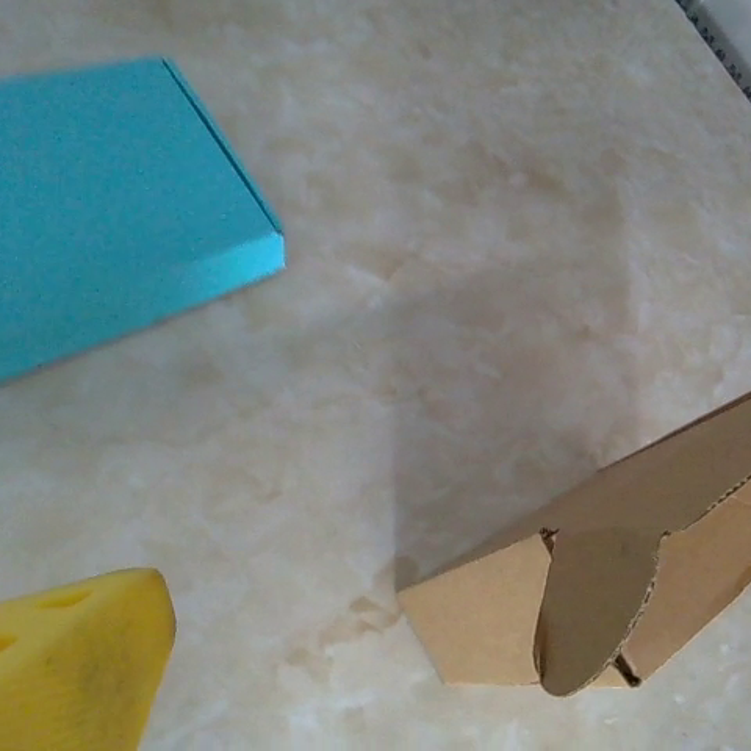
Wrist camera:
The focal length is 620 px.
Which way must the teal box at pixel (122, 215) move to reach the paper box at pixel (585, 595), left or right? right
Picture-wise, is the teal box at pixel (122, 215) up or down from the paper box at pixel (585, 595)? up
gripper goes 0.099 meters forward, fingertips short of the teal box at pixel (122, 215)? yes
